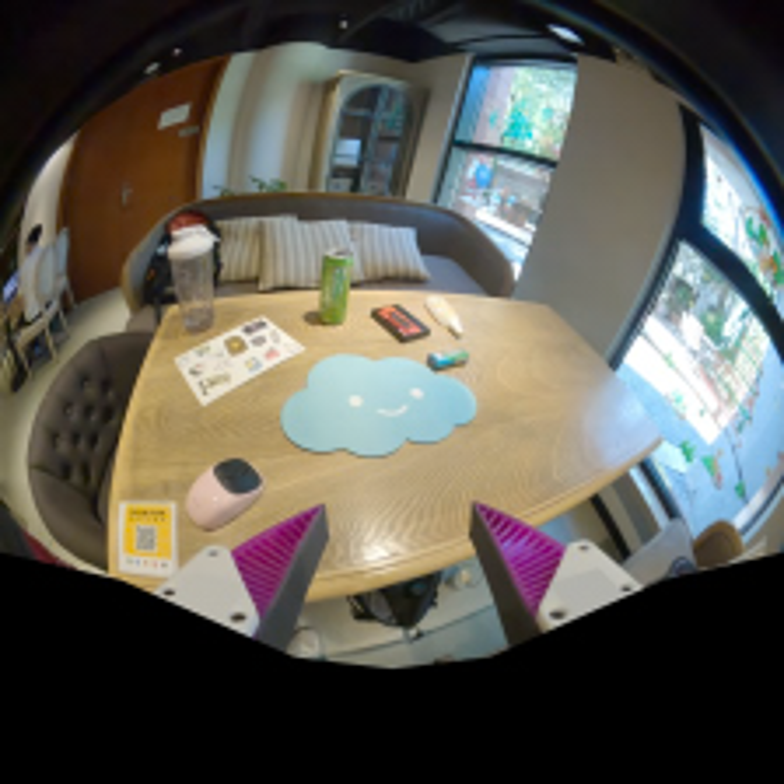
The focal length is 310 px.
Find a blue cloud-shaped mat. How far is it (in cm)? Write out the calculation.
Location: (376, 407)
Endpoints: (289, 401), (474, 413)
Size in pixels = √((474 − 289)² + (413 − 401)²) = 185 px
Actual size ≈ 29.5 cm
Distance from the camera = focal length × actual size / size in pixels = 310 × 29.5 / 185 = 49.4 cm
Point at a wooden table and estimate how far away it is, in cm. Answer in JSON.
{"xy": [526, 439], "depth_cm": 47.6}
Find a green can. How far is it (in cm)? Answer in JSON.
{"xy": [337, 288], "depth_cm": 55.5}
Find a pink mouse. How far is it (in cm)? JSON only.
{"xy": [225, 495], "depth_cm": 29.1}
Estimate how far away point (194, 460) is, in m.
0.339
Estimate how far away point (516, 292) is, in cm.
150.7
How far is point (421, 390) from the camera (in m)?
0.513
